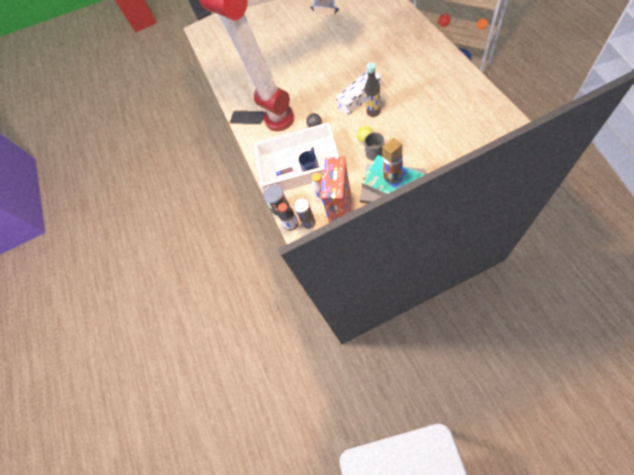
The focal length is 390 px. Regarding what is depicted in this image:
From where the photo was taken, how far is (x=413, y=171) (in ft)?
4.474

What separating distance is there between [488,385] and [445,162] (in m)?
1.186

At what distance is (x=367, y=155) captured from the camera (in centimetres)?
147.4

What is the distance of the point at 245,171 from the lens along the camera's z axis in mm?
2738

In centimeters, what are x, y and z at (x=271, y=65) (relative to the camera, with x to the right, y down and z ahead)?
(-20.8, -79.2, 179.4)

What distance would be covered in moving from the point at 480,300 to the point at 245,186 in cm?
165.0

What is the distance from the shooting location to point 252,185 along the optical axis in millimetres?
2678

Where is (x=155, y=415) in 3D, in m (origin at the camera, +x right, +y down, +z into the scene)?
(-0.892, 0.979, 2.142)

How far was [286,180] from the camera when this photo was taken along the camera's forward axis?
1.435 meters

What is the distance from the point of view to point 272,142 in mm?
1528

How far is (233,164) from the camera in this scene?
2782 millimetres

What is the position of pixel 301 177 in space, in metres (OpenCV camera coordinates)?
(-0.057, -0.221, 1.437)

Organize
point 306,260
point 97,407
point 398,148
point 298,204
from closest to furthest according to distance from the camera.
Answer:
1. point 306,260
2. point 398,148
3. point 298,204
4. point 97,407

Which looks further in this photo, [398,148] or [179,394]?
[179,394]

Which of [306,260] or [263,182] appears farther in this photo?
[263,182]

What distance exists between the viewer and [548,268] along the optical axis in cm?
210.9

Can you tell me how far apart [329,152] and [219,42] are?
3.024 ft

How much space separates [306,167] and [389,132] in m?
0.370

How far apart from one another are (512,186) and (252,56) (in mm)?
956

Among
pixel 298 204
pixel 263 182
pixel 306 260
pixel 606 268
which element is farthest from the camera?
pixel 606 268

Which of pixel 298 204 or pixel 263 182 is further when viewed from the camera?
pixel 263 182

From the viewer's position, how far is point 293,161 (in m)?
1.540

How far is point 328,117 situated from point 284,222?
537 millimetres
